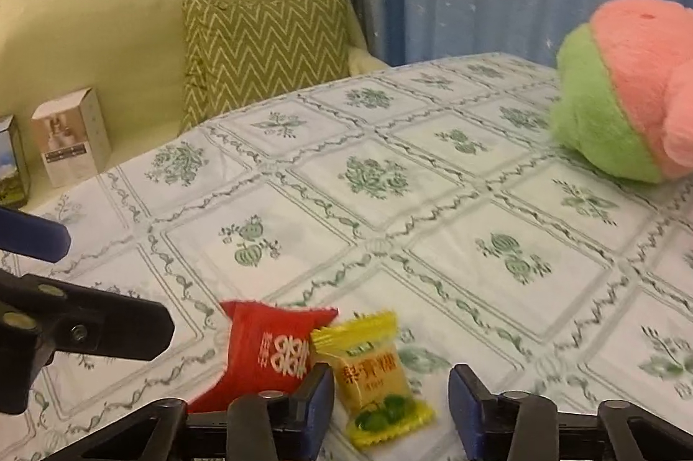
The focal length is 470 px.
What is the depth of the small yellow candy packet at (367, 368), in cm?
16.2
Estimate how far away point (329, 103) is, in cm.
35.8
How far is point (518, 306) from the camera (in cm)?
19.6
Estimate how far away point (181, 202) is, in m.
0.245
